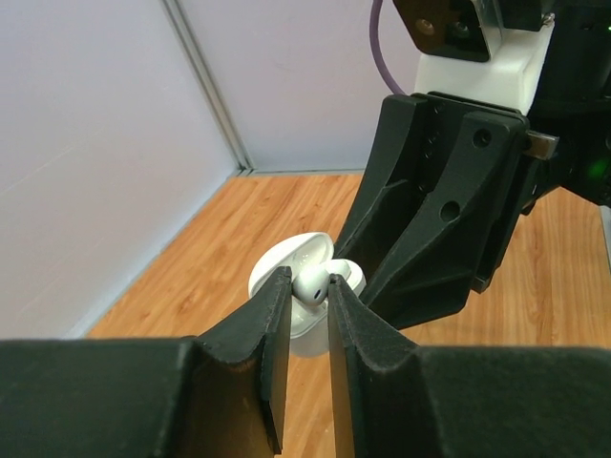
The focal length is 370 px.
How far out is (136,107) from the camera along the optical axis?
70.0 centimetres

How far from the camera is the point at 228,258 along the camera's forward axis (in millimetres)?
653

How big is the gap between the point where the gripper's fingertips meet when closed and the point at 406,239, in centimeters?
5.0

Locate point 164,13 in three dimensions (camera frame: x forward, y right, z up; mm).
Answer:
(742, -295, 440)

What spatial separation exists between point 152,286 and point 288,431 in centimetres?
38.6

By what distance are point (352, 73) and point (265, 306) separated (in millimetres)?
696

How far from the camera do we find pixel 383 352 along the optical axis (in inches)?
2.82

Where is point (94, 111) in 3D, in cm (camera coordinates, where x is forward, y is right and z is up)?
(63.0, -37.0, 20.7)

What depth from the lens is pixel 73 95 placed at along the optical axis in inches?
23.50

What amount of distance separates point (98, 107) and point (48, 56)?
0.318 ft

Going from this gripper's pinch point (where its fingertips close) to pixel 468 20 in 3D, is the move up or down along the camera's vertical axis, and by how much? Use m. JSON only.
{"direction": "up", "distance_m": 0.106}

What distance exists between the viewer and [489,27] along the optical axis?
0.153 m

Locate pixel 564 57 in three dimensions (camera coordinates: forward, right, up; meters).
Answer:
(0.195, 0.134, 0.092)

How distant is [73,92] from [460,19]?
2.117ft

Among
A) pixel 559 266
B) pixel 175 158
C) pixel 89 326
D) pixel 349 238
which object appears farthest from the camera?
pixel 175 158

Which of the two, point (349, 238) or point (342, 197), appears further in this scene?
point (342, 197)

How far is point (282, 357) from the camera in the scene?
116 mm

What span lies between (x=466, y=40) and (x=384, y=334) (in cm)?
14.3

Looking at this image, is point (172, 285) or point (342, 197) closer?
point (172, 285)

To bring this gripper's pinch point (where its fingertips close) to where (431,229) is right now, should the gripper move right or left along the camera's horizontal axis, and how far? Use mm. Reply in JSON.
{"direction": "right", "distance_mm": 54}

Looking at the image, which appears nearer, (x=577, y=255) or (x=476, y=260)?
(x=476, y=260)

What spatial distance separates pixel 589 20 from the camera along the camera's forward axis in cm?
18.4

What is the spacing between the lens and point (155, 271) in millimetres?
688

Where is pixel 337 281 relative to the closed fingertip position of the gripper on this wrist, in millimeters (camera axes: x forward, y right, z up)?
(-19, 10, 1)

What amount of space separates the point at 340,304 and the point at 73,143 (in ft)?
2.150

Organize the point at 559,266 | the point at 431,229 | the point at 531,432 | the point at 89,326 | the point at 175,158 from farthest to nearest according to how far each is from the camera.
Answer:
1. the point at 175,158
2. the point at 89,326
3. the point at 559,266
4. the point at 431,229
5. the point at 531,432

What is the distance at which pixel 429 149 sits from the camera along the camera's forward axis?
191 millimetres
